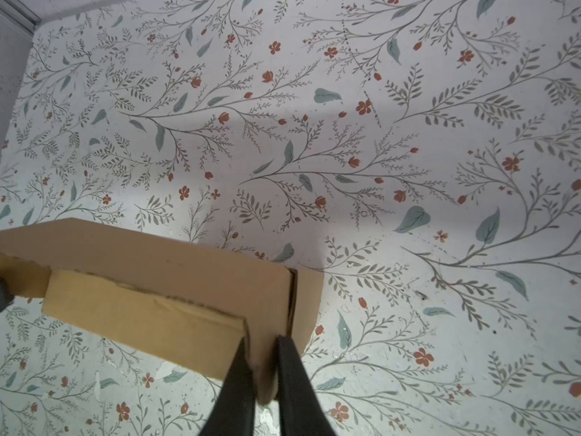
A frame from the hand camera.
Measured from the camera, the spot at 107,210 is 323mm away.
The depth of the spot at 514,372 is 221mm.
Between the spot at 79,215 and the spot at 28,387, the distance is 223mm.
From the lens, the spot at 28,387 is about 297mm away.
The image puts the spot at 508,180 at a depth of 246mm.
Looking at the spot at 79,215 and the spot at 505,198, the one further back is the spot at 79,215.
